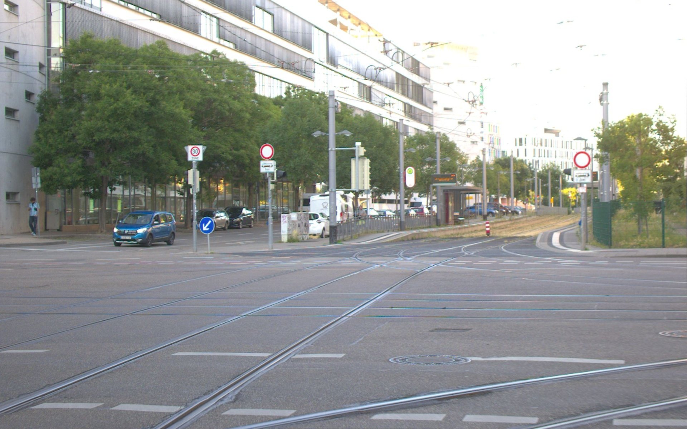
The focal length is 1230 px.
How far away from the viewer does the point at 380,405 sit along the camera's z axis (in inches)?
386

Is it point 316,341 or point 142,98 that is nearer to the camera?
point 316,341

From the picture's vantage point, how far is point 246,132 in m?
79.0

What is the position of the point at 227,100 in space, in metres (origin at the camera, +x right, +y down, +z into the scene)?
(-6.93, -6.62, 74.38)

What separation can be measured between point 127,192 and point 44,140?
17.6ft

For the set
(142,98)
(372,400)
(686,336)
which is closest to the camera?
(372,400)

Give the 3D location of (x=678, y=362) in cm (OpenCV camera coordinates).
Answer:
(342, 154, 1244)

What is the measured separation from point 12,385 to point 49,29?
60209mm

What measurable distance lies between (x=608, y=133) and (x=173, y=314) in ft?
102

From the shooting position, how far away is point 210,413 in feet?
31.1

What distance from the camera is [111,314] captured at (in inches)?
737

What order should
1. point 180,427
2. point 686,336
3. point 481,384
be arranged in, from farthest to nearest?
1. point 686,336
2. point 481,384
3. point 180,427

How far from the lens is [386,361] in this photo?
1253 centimetres

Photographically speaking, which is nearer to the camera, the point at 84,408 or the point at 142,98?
the point at 84,408

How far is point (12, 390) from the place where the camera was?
10544 millimetres

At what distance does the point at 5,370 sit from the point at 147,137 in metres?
50.9

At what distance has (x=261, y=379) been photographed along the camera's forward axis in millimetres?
11281

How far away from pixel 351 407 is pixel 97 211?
66.2 meters

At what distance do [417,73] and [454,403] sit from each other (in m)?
25.4

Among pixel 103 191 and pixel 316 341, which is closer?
pixel 316 341

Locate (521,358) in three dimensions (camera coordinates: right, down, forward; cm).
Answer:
(188, 154, 1279)

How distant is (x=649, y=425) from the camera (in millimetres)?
8956

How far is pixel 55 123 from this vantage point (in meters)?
67.3
